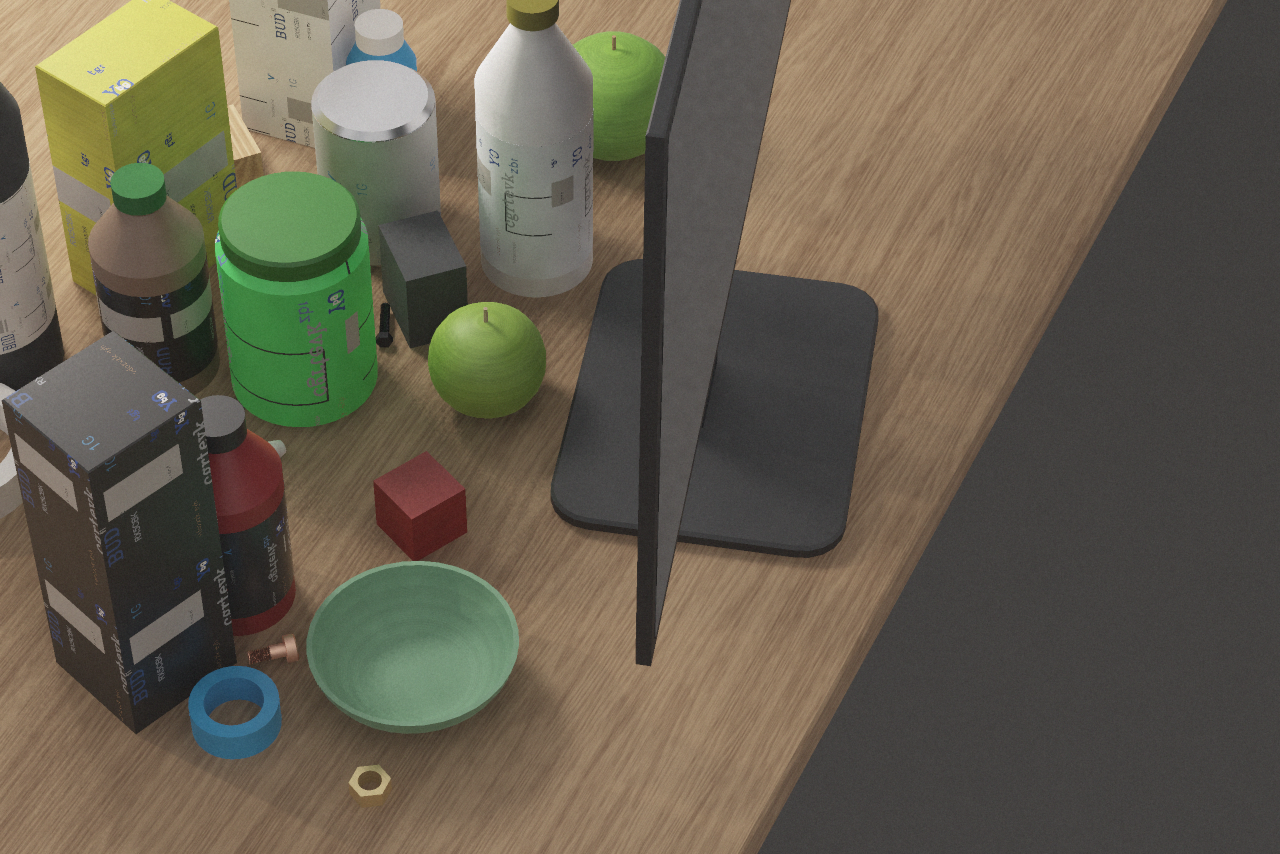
distance from camera to the bottle near column 535, row 155?
1.71 m
How much farther than the box near column 123, row 528 is the bolt near column 384, row 327 from the camera?
0.31 m
What depth does the camera see the spot at pixel column 917, row 637 at?
2.80 m
depth of the spot at pixel column 30, row 591
1.62 m
Tell me how far into the scene the spot at pixel column 433, row 203 sits, measured from the camera.
1.79 m
Distance of the spot at pixel column 489, row 695 from camera < 3 m?
Yes
How long would a straight line from the bottle near column 535, row 155 to the bolt near column 384, row 327 be?
0.15 m
depth of the spot at pixel column 362, row 225
1.66 m
